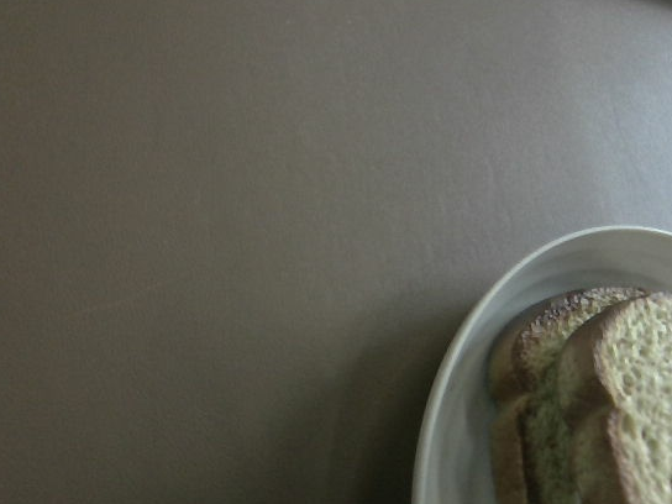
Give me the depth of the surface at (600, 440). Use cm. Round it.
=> 17
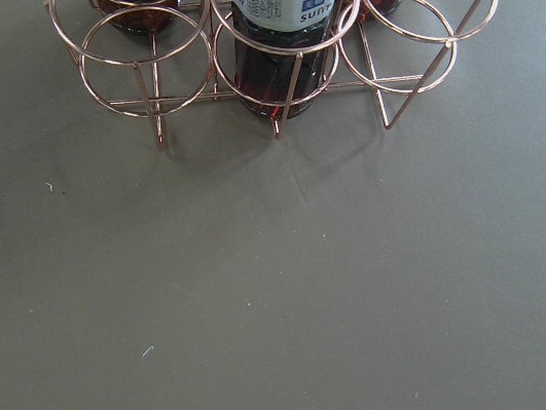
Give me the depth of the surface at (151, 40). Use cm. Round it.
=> 38
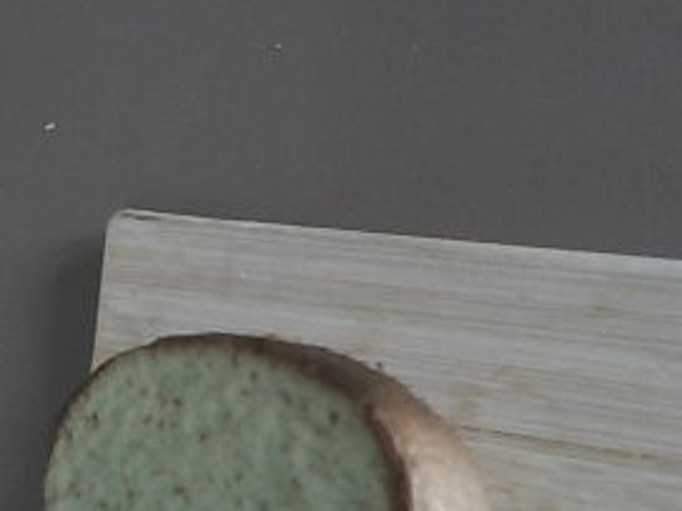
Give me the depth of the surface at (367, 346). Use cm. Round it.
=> 25
